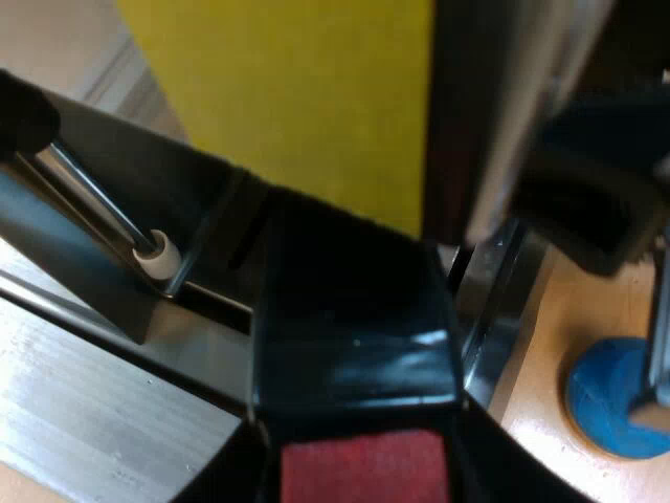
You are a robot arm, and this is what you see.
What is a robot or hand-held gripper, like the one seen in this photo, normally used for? Gripping and holding objects
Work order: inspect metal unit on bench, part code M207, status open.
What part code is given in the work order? M207
In the actual world, the surface at column 129, row 240 is how far from the surface at column 271, row 410? Use a full sentence. The actual distance between the surface at column 129, row 240 and the surface at column 271, row 410 is close to 150 millimetres.
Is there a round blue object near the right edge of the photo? Yes, there is a round blue object near the right edge.
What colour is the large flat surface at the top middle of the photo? The large flat surface at the top middle is yellow.
